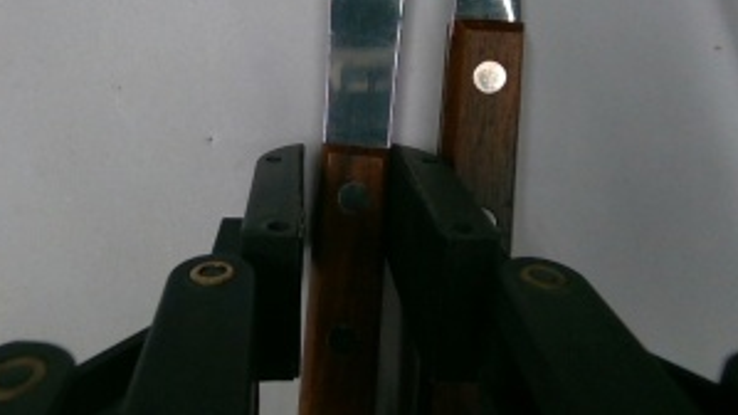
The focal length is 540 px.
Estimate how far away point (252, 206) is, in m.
0.074
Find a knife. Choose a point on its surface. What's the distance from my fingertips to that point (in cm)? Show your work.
Where the fingertips would meet: at (335, 179), depth ≈ 11.2 cm
Knife: at (356, 137), depth ≈ 8.6 cm
Ahead = object depth − fingertip depth = 8.6 − 11.2 = -2.6 cm
Right of the fingertips ≈ 0.1 cm
Down from the fingertips ≈ -0.8 cm
Distance = √(ahead² + right² + down²) = √((-2.6)² + 0.1² + (-0.8)²) = 2.7 cm
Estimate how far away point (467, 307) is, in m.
0.067
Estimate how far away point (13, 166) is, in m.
0.111
